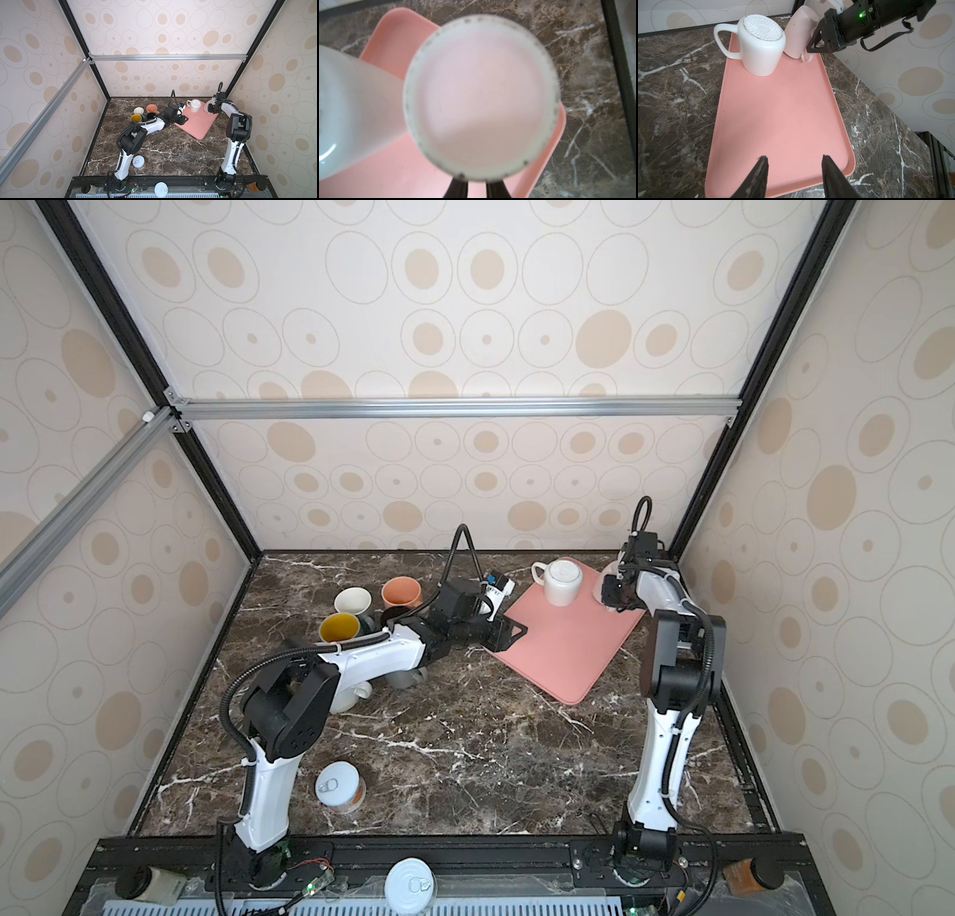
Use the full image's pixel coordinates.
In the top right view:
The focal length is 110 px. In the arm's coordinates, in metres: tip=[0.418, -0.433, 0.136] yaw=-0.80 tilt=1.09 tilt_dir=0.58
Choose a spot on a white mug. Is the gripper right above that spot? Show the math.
White mug: at (761, 49)
Spot straight below the gripper: (769, 171)
Offset right in the picture ≈ -0.050 m
Offset up in the picture ≈ 0.170 m
Picture right, in the arm's axes = (cos(yaw), sin(yaw)) = (cos(-0.80), sin(-0.80)) = (0.697, -0.717)
Picture up, in the arm's axes = (-sin(yaw), cos(yaw)) = (0.717, 0.697)
Move = offset right * picture right + offset up * picture up = -0.050 * (0.697, -0.717) + 0.170 * (0.717, 0.697) = (0.087, 0.154) m
New position = tip + move = (0.418, -0.433) + (0.087, 0.154) = (0.505, -0.279) m
Distance to move = sqrt(0.087^2 + 0.154^2) = 0.177 m
Lined up (within 0.02 m)? 0.177 >= 0.02, so no
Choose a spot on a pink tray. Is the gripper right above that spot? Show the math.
Pink tray: at (783, 111)
Spot straight below the gripper: (769, 171)
Offset right in the picture ≈ 0.018 m
Offset up in the picture ≈ 0.105 m
Picture right, in the arm's axes = (cos(yaw), sin(yaw)) = (cos(-0.80), sin(-0.80)) = (0.697, -0.717)
Picture up, in the arm's axes = (-sin(yaw), cos(yaw)) = (0.717, 0.697)
Move = offset right * picture right + offset up * picture up = 0.018 * (0.697, -0.717) + 0.105 * (0.717, 0.697) = (0.088, 0.060) m
New position = tip + move = (0.418, -0.433) + (0.088, 0.060) = (0.506, -0.373) m
Distance to move = sqrt(0.088^2 + 0.060^2) = 0.107 m
Lined up (within 0.02 m)? 0.107 >= 0.02, so no
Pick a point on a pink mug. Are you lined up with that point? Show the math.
Pink mug: at (797, 34)
Spot straight below the gripper: (769, 171)
Offset right in the picture ≈ 0.022 m
Offset up in the picture ≈ 0.269 m
Picture right, in the arm's axes = (cos(yaw), sin(yaw)) = (cos(-0.80), sin(-0.80)) = (0.697, -0.717)
Picture up, in the arm's axes = (-sin(yaw), cos(yaw)) = (0.717, 0.697)
Move = offset right * picture right + offset up * picture up = 0.022 * (0.697, -0.717) + 0.269 * (0.717, 0.697) = (0.208, 0.172) m
New position = tip + move = (0.418, -0.433) + (0.208, 0.172) = (0.626, -0.261) m
Distance to move = sqrt(0.208^2 + 0.172^2) = 0.270 m
Lined up (within 0.02 m)? 0.270 >= 0.02, so no
